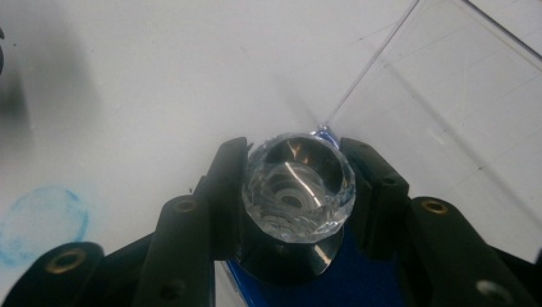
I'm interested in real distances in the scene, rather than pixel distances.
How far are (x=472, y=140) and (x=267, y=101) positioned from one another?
0.133m

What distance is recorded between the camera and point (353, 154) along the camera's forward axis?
92 millimetres

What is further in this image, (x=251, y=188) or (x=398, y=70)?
(x=398, y=70)

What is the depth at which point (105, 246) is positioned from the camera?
150 mm

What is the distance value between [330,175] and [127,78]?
0.571 ft

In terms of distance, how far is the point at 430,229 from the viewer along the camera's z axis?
0.205 feet

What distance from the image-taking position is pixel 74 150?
174mm

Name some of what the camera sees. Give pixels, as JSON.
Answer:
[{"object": "faceted clear glass jar", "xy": [297, 186]}]

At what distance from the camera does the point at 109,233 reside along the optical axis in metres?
0.153

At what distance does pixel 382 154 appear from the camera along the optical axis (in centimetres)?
17.1

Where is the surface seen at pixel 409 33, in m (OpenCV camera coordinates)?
(0.107, -0.092, 0.212)

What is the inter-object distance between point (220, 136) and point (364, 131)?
92 millimetres

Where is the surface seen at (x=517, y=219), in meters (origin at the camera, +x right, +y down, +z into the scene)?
(0.138, 0.037, 0.155)

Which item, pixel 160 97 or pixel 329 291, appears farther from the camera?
pixel 160 97

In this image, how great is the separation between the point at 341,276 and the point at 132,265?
0.324 ft

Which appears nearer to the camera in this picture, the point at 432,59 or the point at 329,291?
the point at 329,291

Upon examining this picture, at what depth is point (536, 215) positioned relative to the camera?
6.12 inches

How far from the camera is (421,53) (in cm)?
20.4
